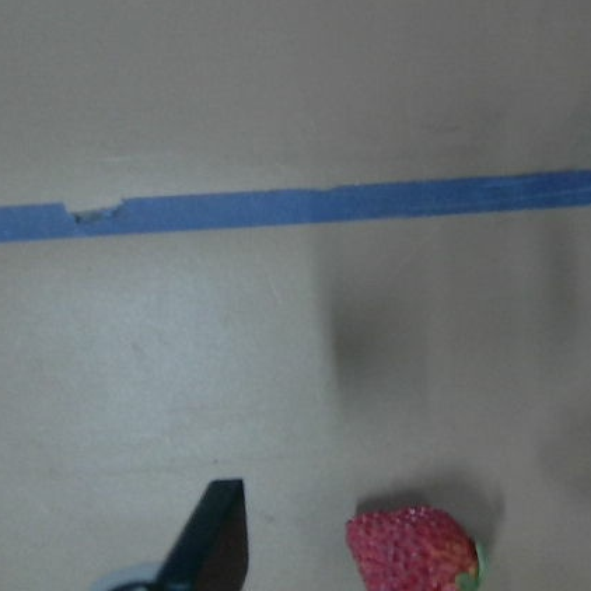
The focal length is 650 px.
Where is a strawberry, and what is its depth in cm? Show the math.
Position in the image: (413, 548)
Edges: (350, 548), (481, 548)
Size in pixels = 481 - 350 = 131 px
True size ≈ 3.6 cm
Distance = focal length × true size / size in pixels = 650 × 3.6 / 131 = 17.9 cm
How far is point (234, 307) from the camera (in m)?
0.184
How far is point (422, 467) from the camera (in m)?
0.192
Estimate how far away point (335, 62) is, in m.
0.175
